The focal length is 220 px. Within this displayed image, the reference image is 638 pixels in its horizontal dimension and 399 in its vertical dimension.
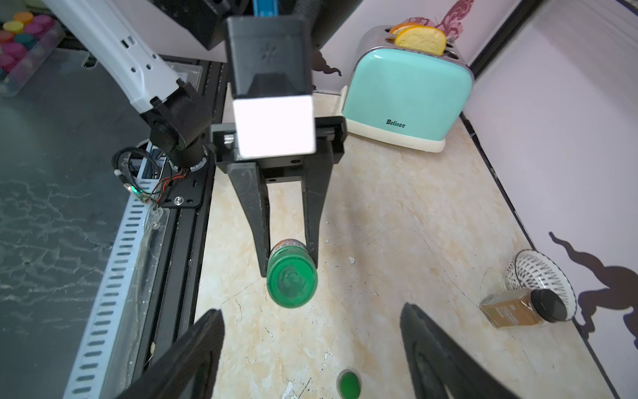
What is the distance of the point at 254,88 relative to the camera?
0.081m

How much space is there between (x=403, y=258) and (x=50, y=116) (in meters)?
0.745

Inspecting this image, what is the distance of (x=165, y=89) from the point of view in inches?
12.51

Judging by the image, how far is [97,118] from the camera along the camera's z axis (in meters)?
0.460

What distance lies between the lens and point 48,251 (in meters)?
0.333

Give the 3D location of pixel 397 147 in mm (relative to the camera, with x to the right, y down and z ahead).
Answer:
(228, -109, 588)

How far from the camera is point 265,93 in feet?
0.267

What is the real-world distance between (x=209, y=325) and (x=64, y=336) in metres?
0.373

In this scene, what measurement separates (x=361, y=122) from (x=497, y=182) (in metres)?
0.429

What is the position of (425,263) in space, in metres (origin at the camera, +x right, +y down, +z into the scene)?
(0.227, 0.131, 0.443)

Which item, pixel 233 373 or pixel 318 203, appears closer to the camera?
pixel 318 203

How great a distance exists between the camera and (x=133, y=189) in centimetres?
38.1

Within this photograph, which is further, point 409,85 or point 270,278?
point 409,85

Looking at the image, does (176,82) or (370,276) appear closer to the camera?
(176,82)

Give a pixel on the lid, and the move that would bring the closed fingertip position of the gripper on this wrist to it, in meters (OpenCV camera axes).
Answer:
(291, 276), offset (-0.013, -0.001, 0.047)

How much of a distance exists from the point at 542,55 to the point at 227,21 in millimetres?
797

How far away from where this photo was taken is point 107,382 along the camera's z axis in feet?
0.918

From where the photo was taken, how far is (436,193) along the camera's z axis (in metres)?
0.536
